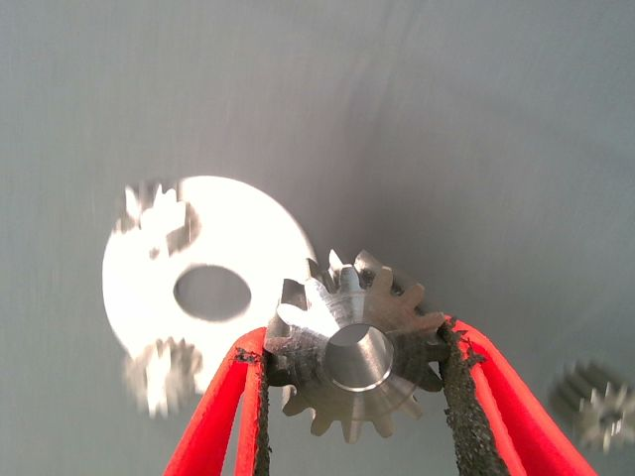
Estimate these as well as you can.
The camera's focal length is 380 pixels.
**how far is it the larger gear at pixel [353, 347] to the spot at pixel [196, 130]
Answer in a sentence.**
The distance of the larger gear at pixel [353, 347] from the spot at pixel [196, 130] is about 16.8 cm.

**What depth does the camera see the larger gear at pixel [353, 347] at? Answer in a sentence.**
Along the camera's viewing axis, the larger gear at pixel [353, 347] is 9.5 cm out.

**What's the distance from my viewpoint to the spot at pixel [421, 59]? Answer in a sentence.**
Seen from the camera, the spot at pixel [421, 59] lies at a depth of 20.9 cm.

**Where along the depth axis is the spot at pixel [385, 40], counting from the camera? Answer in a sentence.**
The spot at pixel [385, 40] has a depth from the camera of 20.5 cm.

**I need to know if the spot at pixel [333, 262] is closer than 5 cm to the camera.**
Nope

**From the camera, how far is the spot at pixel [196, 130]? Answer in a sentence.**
From where the picture was taken, the spot at pixel [196, 130] is about 21.5 cm away.

